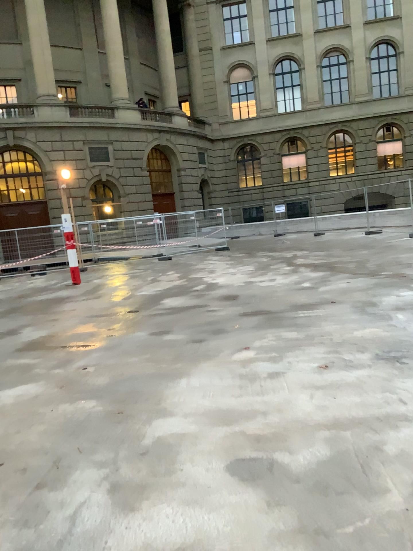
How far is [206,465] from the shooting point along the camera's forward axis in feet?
7.79

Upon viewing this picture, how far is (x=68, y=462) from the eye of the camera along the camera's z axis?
2545 millimetres

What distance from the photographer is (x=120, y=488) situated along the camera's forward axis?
2250 mm

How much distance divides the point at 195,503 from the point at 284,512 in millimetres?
399

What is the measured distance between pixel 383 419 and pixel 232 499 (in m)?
1.09

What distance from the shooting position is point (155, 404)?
325 cm

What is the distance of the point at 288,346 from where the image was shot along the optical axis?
4398mm

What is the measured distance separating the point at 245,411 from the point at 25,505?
1385mm

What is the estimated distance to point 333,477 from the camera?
7.03 ft

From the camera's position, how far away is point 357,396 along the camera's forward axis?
3016mm

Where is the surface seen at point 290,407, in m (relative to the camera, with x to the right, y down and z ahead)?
(0.55, 0.89, 2.97)

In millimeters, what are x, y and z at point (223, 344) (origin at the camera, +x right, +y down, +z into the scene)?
(187, 771, 4711)

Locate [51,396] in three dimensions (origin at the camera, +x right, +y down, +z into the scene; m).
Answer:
(-1.22, 1.00, 3.63)

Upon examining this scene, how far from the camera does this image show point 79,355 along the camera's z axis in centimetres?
482

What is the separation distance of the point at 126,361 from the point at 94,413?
1227mm

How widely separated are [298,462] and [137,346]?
2.90 m

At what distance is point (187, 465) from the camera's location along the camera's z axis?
2.39 metres
